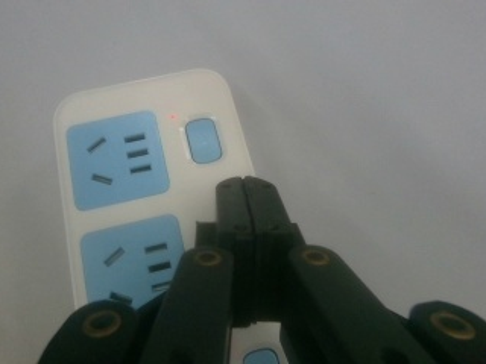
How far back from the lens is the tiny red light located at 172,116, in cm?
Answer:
Around 12.8cm.
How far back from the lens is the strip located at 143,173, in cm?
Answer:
Around 12.1cm.
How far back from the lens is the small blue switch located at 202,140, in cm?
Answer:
Around 12.5cm.
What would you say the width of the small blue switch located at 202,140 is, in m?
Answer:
0.011m wide.
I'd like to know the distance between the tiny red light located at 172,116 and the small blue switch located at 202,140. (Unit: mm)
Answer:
I'd say 16mm.
